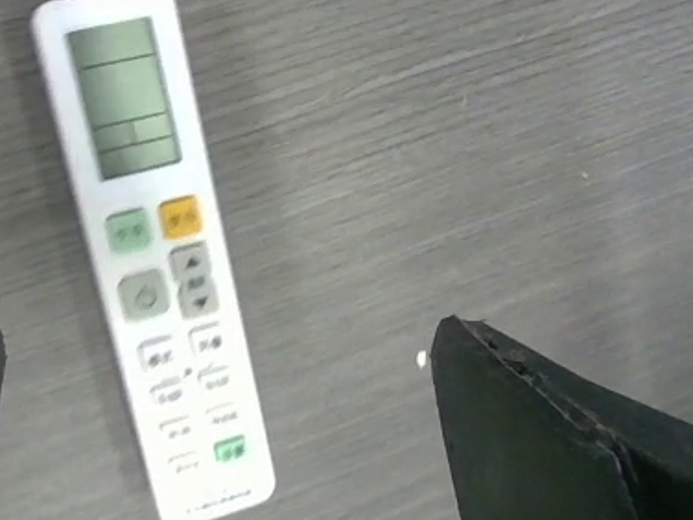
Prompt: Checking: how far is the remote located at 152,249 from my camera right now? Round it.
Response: about 21 cm

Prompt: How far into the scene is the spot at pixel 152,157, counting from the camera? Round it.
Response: about 20 cm

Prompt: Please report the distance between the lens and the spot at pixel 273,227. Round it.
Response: about 24 cm

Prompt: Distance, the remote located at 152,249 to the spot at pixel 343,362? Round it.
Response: about 8 cm

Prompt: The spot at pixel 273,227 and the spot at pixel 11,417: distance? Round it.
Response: about 9 cm

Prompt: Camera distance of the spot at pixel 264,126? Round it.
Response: about 23 cm

